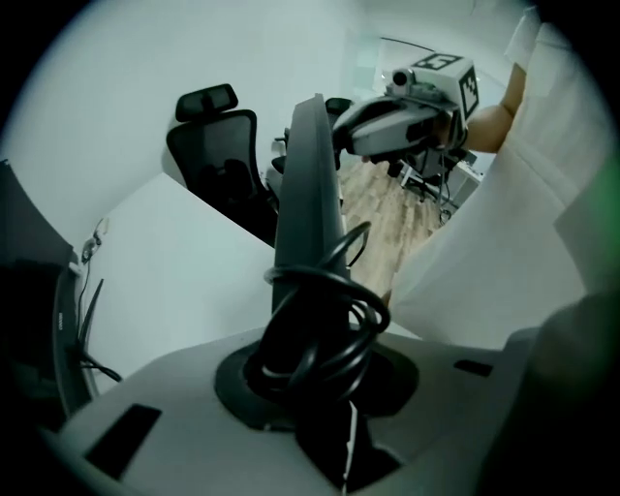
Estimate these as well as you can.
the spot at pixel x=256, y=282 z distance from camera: 25.9 cm
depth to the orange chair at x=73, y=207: Orange chair not found
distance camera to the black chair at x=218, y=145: 64.9 cm
